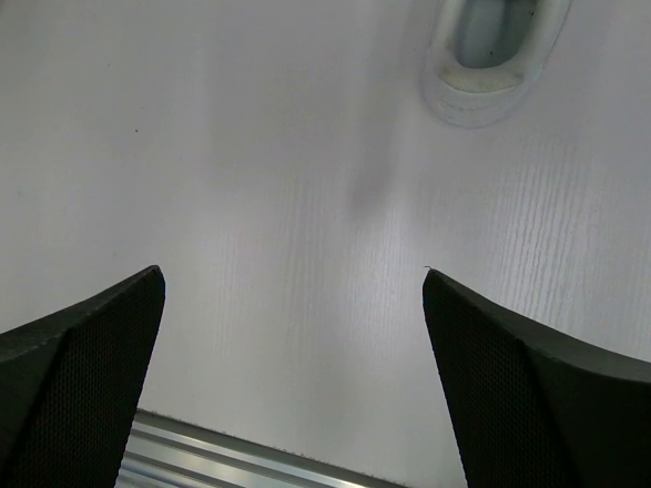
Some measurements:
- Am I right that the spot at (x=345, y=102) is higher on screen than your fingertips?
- Yes.
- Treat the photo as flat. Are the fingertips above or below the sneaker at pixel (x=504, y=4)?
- Below.
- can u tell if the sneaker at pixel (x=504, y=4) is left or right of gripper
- Right.
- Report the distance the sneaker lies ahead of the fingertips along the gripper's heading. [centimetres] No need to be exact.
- About 22 centimeters.
